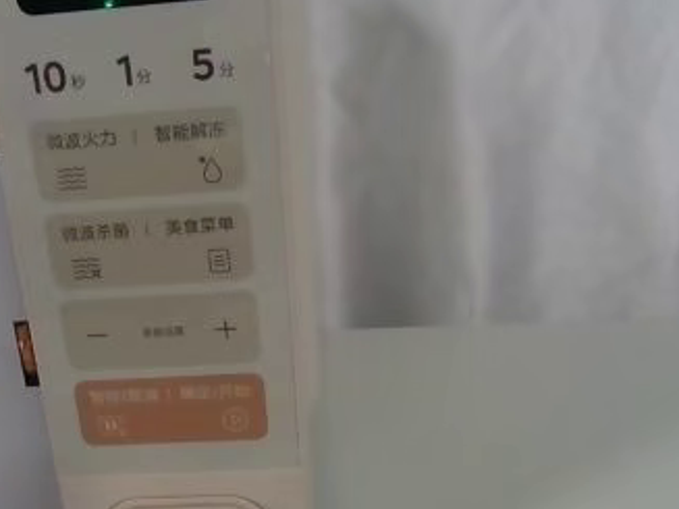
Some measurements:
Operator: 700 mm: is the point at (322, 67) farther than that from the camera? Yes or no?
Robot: No
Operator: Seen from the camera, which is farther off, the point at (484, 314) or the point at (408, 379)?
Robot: Of the point at (484, 314) and the point at (408, 379), the one with the larger depth is the point at (484, 314).
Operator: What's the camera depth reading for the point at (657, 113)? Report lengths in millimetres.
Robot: The picture puts the point at (657, 113) at a depth of 557 mm.
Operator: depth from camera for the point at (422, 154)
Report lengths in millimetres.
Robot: The camera sees the point at (422, 154) at a depth of 566 mm.
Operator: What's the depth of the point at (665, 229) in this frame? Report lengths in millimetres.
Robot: The camera sees the point at (665, 229) at a depth of 582 mm.
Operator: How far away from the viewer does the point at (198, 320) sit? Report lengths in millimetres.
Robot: From the lens, the point at (198, 320) is about 237 mm away.
